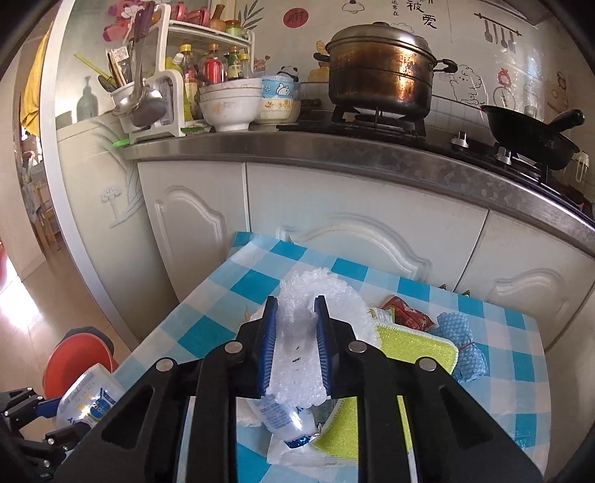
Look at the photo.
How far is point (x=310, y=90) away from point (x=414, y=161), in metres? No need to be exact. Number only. 0.68
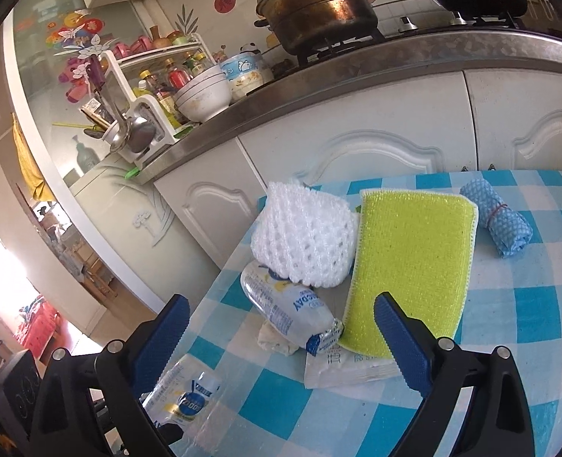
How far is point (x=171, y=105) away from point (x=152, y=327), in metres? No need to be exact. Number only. 0.64
